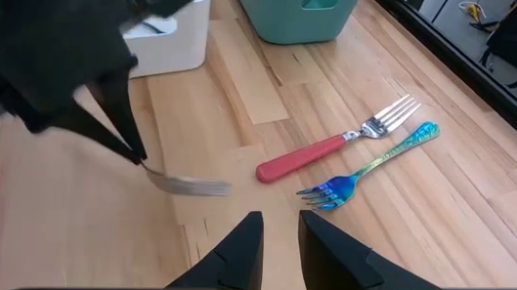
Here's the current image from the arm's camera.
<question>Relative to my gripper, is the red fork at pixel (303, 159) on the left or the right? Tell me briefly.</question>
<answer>Going by the photo, right.</answer>
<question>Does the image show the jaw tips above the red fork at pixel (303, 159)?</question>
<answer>No.</answer>
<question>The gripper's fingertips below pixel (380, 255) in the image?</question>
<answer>No.</answer>
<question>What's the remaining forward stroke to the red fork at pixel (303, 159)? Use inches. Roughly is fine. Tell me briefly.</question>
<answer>7 inches ahead.</answer>
